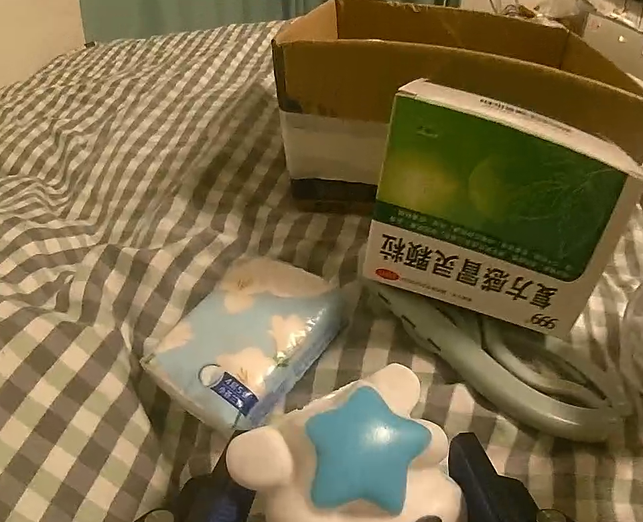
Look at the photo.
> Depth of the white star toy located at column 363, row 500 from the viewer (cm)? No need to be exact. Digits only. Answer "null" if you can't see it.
7
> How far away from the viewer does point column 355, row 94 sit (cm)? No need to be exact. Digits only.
20
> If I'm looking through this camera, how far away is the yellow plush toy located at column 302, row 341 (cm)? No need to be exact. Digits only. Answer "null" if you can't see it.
null
